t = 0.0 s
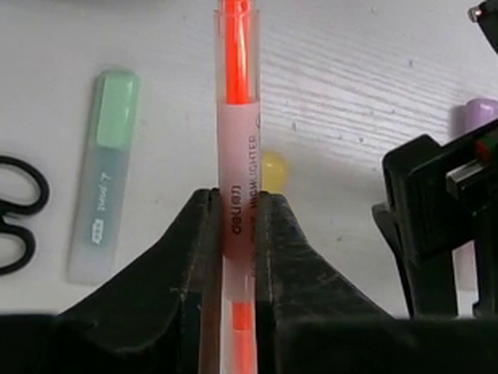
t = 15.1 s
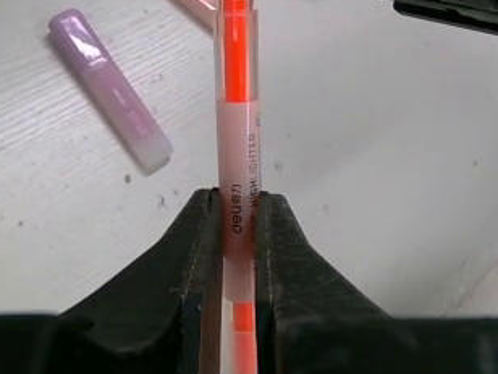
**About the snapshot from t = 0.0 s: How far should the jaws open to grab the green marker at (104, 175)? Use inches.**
0.9

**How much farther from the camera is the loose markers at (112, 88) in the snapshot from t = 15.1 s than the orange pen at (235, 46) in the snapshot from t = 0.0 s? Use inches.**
11.1

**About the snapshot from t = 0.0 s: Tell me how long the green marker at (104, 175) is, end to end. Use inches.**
4.7

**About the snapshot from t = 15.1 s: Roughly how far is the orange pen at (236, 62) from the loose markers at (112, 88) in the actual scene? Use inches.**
11.9

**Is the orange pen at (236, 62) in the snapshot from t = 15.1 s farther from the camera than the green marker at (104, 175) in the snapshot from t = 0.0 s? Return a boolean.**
false

